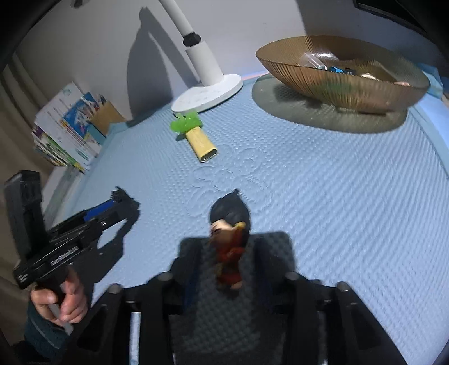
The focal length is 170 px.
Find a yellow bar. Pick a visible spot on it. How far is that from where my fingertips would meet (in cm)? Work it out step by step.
Where the fingertips would meet: pixel (227, 246), depth ≈ 12.9 cm
Yellow bar: pixel (201, 145), depth ≈ 20.1 cm
Forward = object depth - fingertip depth = 20.1 - 12.9 = 7.2 cm
Right of the fingertips ≈ -3.1 cm
Down from the fingertips ≈ -10.1 cm
Total distance = sqrt(forward^2 + right^2 + down^2) = sqrt(7.2^2 + (-3.1)^2 + (-10.1)^2) = 12.8 cm
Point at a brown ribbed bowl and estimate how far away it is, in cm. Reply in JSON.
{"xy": [317, 79], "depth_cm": 11.6}
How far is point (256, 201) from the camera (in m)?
0.147
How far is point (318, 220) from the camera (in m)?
0.117
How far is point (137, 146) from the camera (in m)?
0.314
